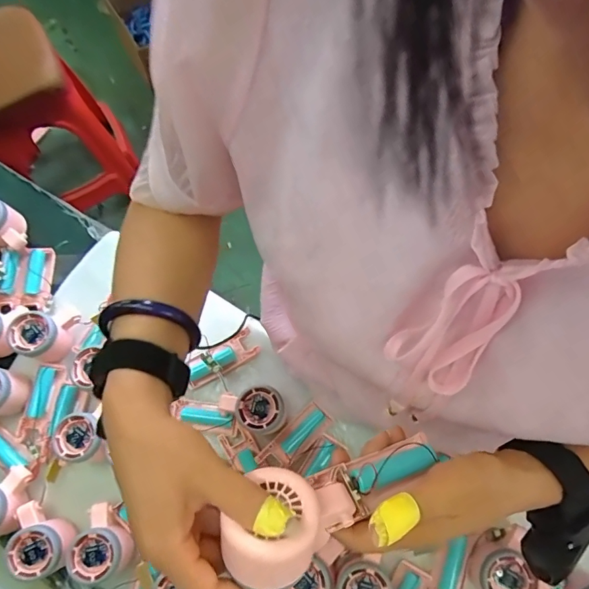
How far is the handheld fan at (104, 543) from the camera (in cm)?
51.1
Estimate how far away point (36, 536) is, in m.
0.481
